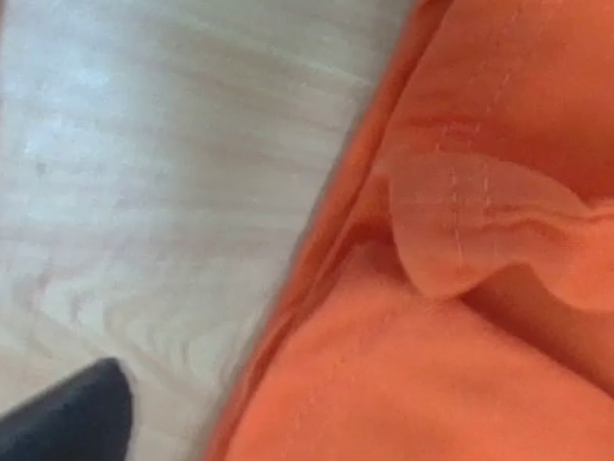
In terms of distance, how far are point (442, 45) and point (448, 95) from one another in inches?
0.40

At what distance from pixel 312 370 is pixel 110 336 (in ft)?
0.15

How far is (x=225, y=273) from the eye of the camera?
21.9 cm

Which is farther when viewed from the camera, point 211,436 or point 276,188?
point 211,436

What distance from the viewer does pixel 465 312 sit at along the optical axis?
22.1 cm

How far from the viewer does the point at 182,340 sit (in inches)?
8.84

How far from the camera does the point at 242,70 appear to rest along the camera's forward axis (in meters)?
0.20

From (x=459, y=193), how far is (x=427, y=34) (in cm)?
3.2

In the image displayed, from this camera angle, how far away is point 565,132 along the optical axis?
0.669ft

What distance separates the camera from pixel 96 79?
0.669ft

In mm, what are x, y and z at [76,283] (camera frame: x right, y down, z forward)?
(-48, 11, 219)

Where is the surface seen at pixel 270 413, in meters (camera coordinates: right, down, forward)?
(-0.008, 0.042, 0.231)

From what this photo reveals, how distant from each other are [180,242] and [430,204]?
0.06 metres

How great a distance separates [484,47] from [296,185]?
0.157ft

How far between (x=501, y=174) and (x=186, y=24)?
0.07 meters

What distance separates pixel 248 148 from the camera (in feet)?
0.69

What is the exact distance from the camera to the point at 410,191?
196 millimetres

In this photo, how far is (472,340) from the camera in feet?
0.74

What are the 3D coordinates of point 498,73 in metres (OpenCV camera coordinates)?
(0.039, -0.031, 0.200)

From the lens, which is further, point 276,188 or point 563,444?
point 563,444
